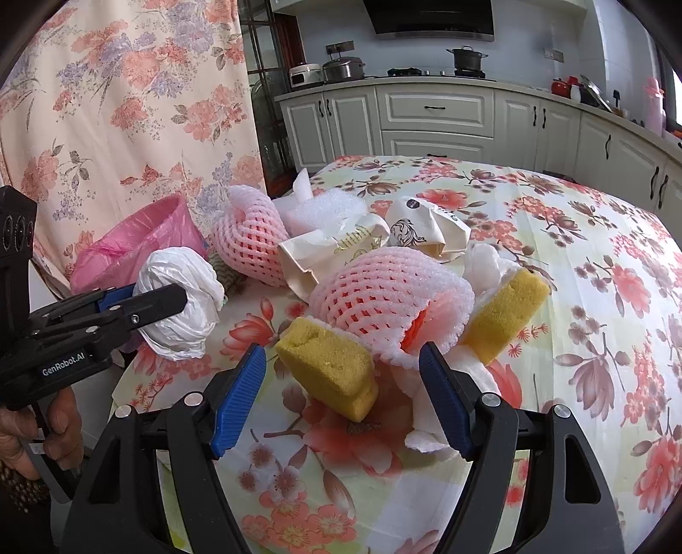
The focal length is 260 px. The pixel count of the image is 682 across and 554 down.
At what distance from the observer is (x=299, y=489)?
0.125 m

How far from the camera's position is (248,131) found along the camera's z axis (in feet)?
2.078

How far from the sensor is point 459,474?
115 mm

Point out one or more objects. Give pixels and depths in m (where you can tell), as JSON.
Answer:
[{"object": "floral tablecloth", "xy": [597, 255]}, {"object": "yellow sponge", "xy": [327, 367], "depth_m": 0.118}, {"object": "pink foam net", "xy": [383, 298]}]

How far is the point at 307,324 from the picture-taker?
5.39 inches

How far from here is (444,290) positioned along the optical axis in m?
0.117

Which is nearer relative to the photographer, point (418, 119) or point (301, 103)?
point (418, 119)

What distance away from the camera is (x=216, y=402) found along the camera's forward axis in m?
0.071

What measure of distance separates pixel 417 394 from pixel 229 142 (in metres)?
0.727

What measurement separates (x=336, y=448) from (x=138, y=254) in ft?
0.963

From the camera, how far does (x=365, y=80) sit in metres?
1.309

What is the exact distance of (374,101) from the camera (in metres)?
1.397

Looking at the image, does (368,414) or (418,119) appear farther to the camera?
(418,119)

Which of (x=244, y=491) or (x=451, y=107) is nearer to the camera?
(x=244, y=491)

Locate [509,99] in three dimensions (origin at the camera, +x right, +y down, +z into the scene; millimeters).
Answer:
(965, -1052, 1013)

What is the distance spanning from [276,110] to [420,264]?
2383 mm

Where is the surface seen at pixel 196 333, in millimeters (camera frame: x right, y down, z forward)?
(-96, 34, 153)

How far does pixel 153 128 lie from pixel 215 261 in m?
0.422
